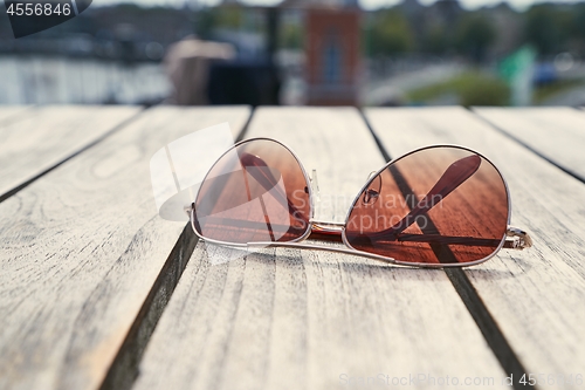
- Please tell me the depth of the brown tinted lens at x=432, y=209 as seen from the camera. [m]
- 0.315m
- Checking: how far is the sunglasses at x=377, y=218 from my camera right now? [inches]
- 12.4in
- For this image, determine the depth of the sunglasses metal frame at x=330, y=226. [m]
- 0.317m
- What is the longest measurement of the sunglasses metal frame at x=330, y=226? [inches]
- 5.1in
